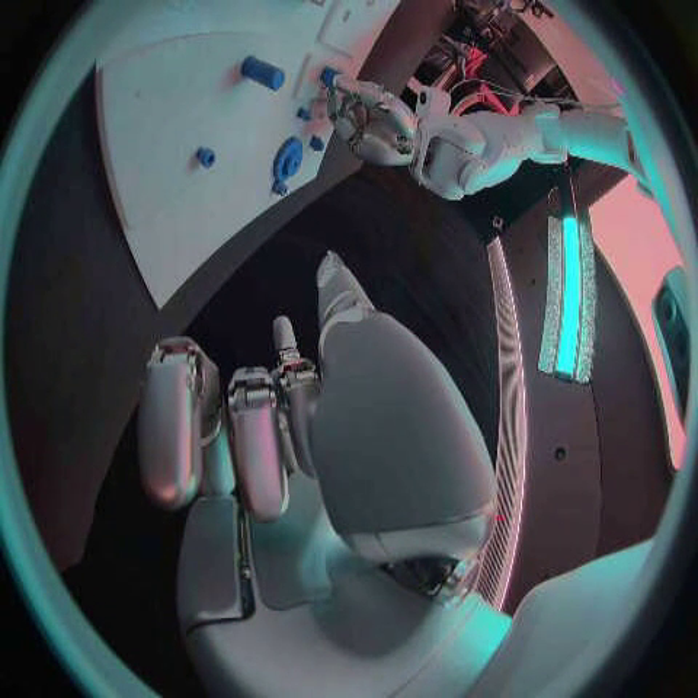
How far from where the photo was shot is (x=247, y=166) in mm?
187

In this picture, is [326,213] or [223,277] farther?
[326,213]

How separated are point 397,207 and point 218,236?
5.072 ft

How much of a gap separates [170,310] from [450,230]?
7.560 feet

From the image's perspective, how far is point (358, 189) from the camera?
1.237 m

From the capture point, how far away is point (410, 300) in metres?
1.119

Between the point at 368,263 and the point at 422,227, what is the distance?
32.42 inches

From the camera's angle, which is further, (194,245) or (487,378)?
(487,378)

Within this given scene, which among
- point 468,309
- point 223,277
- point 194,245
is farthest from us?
point 468,309

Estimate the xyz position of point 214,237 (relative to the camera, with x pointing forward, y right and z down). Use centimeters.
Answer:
(21.7, -17.6, -12.2)

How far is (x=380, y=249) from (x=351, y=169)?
1.885ft

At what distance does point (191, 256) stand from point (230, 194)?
0.260ft

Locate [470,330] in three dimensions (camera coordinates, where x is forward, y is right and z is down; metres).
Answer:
(1.356, 0.994, -0.120)

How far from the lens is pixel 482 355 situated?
134.4 centimetres

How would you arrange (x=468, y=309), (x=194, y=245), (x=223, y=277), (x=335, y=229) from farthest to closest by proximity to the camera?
(x=468, y=309) → (x=335, y=229) → (x=223, y=277) → (x=194, y=245)

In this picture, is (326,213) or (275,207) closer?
(275,207)

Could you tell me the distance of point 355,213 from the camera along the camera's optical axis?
3.732 feet

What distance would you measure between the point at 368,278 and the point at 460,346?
2.514 ft

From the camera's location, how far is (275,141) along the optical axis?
0.655 ft

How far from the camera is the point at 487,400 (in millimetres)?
1231

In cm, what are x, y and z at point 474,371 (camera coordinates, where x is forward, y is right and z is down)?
(123.7, 94.8, 12.6)

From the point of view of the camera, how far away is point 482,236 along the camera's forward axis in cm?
239.1

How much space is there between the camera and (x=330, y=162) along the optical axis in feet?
1.357
